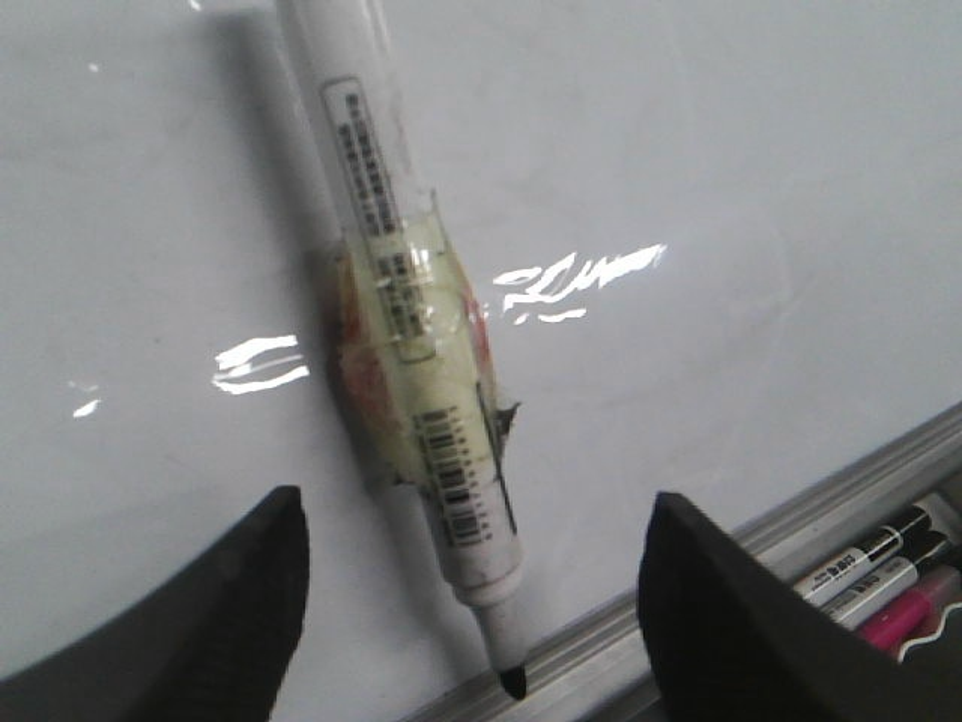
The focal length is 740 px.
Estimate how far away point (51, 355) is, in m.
0.114
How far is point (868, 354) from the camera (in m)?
0.227
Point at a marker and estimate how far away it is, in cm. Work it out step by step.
Position in the image: (415, 357)
Edge pixels: (341, 365), (483, 326)
Apparent size = √((483 - 341)² + (365 - 326)²) = 147 px
True size ≈ 2.6 cm
Depth = focal length · true size / apparent size = 740 · 2.6 / 147 = 13.1 cm
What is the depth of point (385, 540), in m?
0.143
